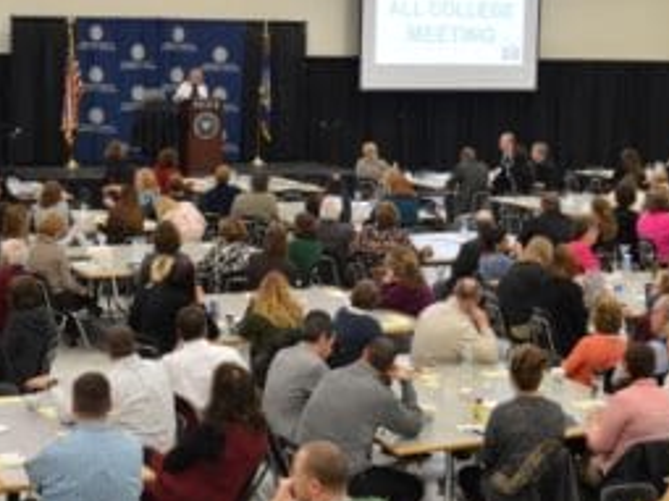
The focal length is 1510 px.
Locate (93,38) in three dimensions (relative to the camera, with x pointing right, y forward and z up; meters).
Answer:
(-3.50, 21.77, 3.08)

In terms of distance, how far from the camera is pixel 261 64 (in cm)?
2284

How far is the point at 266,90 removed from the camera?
75.1ft

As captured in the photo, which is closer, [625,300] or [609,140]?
[625,300]

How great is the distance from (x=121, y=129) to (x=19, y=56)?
6.03ft

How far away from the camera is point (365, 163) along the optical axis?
20025 millimetres

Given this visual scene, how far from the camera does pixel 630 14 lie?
25.9 m

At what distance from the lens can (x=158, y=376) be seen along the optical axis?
8.10 m

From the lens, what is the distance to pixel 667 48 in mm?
26391

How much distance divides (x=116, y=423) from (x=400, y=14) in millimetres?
16403

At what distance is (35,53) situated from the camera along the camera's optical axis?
21489 mm

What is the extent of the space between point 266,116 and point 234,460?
16.0 metres

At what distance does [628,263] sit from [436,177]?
1017cm

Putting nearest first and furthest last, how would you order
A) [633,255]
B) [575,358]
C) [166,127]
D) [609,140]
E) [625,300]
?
[575,358] → [625,300] → [633,255] → [166,127] → [609,140]

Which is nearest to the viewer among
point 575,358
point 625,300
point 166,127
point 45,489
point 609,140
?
point 45,489

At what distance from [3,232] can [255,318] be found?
3744 mm

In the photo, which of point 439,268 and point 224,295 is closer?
point 224,295

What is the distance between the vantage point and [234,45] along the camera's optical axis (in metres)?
22.7

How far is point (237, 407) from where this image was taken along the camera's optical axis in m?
7.22

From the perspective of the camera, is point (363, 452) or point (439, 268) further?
point (439, 268)

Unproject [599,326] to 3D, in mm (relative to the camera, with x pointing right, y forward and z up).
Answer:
(1581, 9070, -455)

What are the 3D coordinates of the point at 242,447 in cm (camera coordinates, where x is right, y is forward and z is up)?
(-45, 728, -95)

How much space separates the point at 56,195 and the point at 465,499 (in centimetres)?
645
